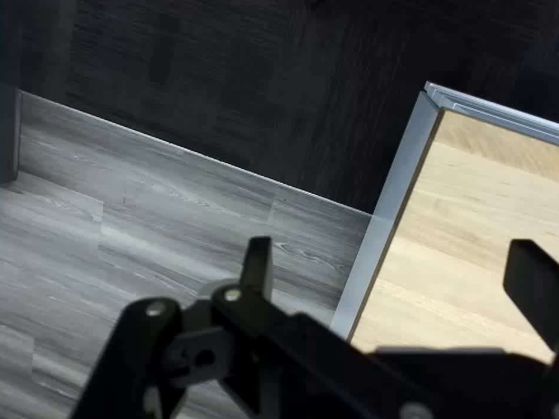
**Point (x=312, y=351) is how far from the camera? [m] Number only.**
0.086

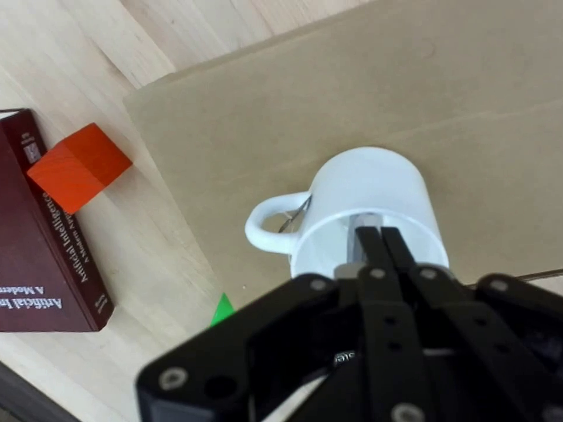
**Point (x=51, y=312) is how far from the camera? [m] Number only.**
0.476

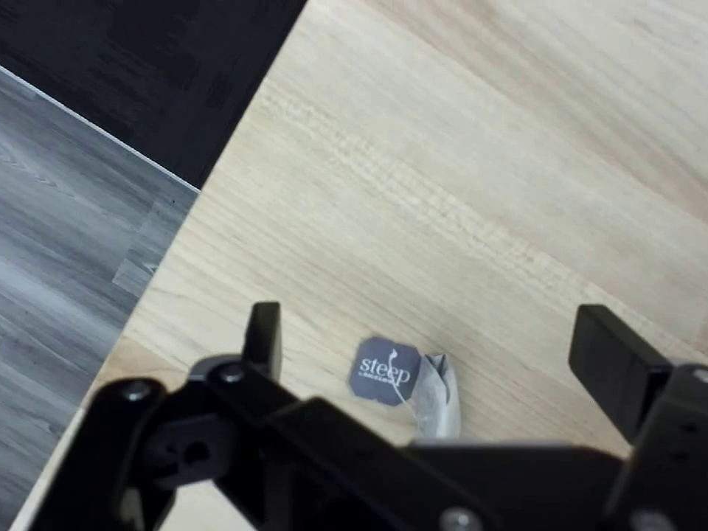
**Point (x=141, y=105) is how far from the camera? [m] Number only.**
1.029

